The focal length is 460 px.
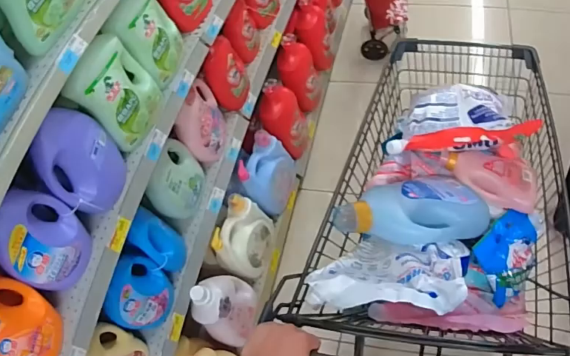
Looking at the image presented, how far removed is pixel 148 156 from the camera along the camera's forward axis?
41.13 inches

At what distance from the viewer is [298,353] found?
1.875ft

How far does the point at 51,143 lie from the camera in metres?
0.808

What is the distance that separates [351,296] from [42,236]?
1.944 ft

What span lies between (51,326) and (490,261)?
35.82 inches

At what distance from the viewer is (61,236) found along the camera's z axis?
2.737 ft

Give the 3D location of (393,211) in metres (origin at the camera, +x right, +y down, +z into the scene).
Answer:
(0.201, 0.065, 0.832)

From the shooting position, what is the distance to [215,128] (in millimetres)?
1372

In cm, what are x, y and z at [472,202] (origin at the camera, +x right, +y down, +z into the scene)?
(37.4, 5.3, 85.9)

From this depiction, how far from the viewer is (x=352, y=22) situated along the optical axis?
2332 mm

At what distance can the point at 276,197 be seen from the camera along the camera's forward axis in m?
1.626

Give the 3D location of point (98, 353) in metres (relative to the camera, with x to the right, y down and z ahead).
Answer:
(-0.444, 0.415, 0.954)

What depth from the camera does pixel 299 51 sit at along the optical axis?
1710 mm

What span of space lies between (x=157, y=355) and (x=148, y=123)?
24.26 inches

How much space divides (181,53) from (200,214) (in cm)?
45.9

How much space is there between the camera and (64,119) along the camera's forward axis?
0.838m
